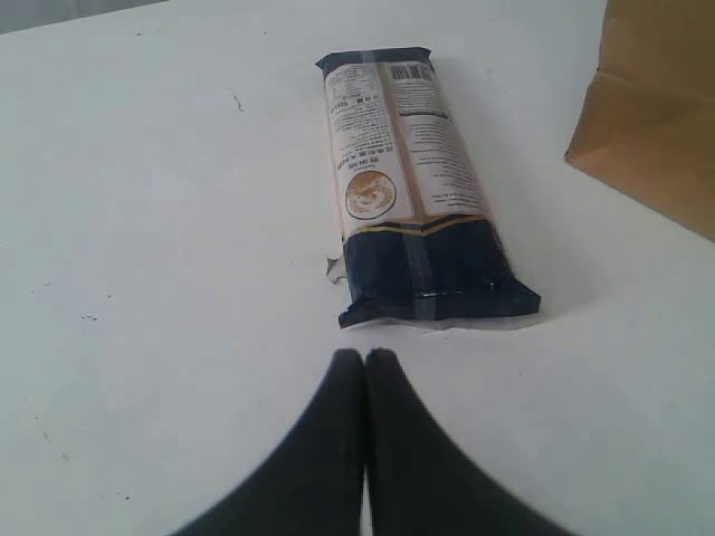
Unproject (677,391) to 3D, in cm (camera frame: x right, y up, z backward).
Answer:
(14.7, -6.8, -25.3)

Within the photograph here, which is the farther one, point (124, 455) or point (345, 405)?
point (124, 455)

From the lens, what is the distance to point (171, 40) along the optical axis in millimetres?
549

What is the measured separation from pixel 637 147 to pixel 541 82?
0.459 ft

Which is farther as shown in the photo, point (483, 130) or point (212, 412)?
point (483, 130)

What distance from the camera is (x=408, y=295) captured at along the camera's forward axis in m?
0.27

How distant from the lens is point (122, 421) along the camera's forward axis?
0.851ft

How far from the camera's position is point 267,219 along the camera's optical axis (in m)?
0.35

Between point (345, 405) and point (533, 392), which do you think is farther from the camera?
point (533, 392)

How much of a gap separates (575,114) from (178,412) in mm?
343

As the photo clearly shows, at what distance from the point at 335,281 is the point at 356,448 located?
233mm

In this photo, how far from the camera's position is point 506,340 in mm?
279

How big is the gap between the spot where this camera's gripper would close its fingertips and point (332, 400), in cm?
2.8

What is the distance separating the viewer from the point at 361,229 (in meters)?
0.30

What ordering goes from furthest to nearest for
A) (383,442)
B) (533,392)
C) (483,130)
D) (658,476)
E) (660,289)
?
(483,130) → (660,289) → (533,392) → (658,476) → (383,442)

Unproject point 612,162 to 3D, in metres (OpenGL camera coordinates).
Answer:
(0.163, 0.051, -0.352)

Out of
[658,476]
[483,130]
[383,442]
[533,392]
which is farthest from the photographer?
[483,130]

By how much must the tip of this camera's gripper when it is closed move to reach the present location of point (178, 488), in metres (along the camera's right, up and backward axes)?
(-0.077, -0.072, -0.115)

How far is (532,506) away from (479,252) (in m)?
0.12

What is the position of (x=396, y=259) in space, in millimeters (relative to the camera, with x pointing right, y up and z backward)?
(21, -8, -282)

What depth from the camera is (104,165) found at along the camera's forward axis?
40.8 centimetres

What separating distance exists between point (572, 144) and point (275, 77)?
257 mm

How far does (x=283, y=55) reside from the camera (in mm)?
514

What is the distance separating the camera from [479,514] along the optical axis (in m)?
0.06

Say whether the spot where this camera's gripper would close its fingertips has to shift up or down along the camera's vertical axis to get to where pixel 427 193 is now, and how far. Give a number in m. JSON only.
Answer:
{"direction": "up", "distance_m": 0.060}

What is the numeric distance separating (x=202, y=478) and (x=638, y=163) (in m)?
0.30

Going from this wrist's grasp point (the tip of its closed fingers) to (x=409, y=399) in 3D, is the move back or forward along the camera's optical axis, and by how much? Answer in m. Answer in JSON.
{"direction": "back", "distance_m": 0.026}
